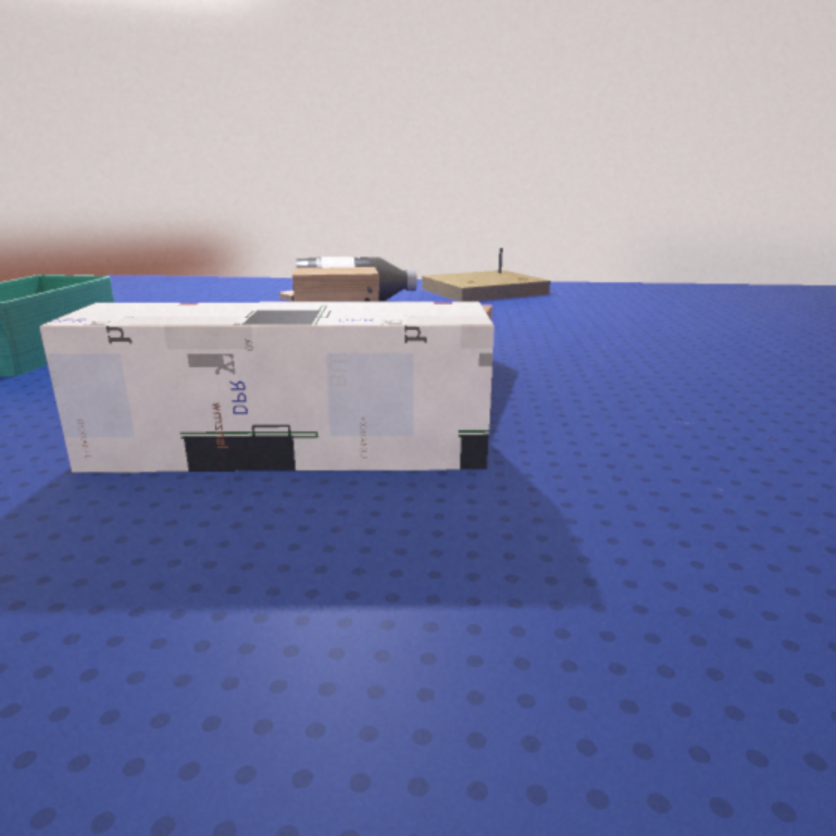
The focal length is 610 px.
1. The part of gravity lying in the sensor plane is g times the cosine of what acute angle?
Around 21°.
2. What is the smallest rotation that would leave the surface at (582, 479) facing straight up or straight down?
Around 0°.
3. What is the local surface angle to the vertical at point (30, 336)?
Around 0°.
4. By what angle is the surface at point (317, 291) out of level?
Around 90°.
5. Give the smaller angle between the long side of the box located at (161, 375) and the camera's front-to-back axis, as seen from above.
Around 89°.
